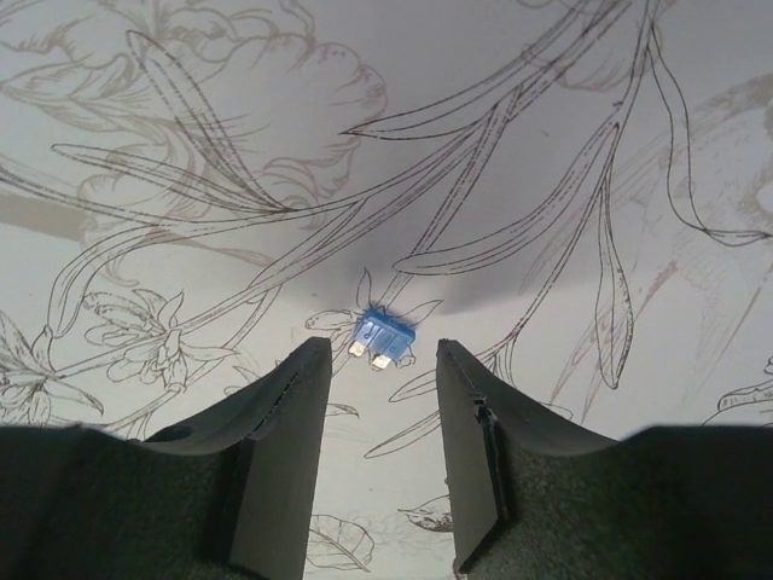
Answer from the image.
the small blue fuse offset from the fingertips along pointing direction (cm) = 1.2
